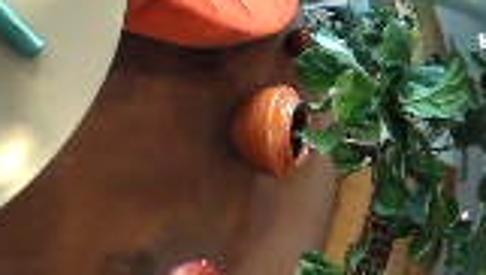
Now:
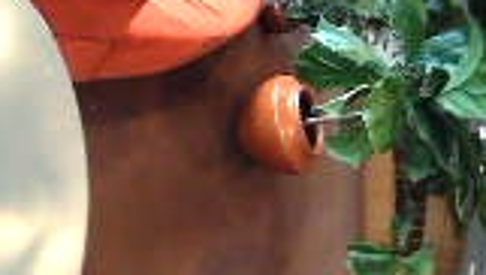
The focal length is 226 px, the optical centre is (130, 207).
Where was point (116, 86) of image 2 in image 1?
[138, 43]
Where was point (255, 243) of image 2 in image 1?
[218, 231]
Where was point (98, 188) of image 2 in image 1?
[94, 124]
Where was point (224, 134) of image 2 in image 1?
[220, 122]
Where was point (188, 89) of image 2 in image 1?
[200, 70]
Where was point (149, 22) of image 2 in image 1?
out of view
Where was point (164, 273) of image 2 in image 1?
[129, 225]
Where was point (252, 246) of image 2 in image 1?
[214, 232]
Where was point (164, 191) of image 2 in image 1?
[151, 150]
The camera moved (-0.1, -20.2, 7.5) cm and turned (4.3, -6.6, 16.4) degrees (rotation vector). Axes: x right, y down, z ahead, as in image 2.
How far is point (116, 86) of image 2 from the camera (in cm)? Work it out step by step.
Match in image 1: (138, 43)
Lens distortion: too large to triangulate
Depth ≈ 110.6 cm
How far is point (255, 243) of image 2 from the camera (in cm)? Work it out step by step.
Match in image 1: (218, 231)
Lens distortion: too large to triangulate
Depth ≈ 166.9 cm
